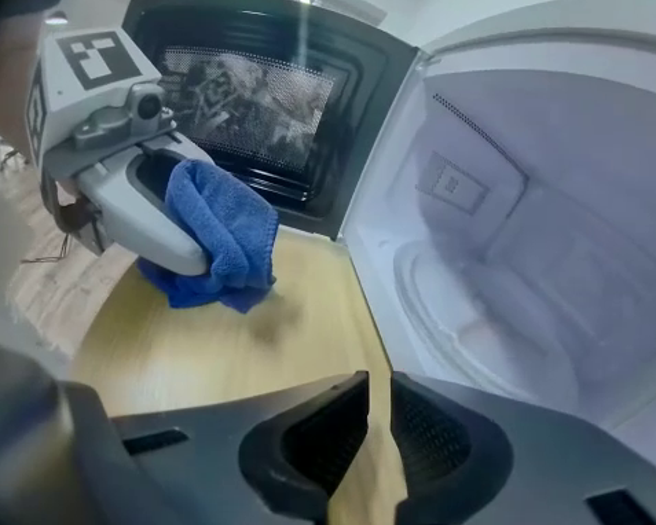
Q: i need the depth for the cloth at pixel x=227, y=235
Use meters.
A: 0.115 m, roughly.
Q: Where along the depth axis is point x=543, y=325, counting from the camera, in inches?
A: Maybe 7.1 in.
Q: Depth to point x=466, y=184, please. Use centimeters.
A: 25.9 cm or so.
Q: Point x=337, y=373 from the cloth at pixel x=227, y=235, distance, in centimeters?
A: That's roughly 12.1 cm.
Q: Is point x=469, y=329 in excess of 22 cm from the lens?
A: No.
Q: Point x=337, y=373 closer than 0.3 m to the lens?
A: Yes.
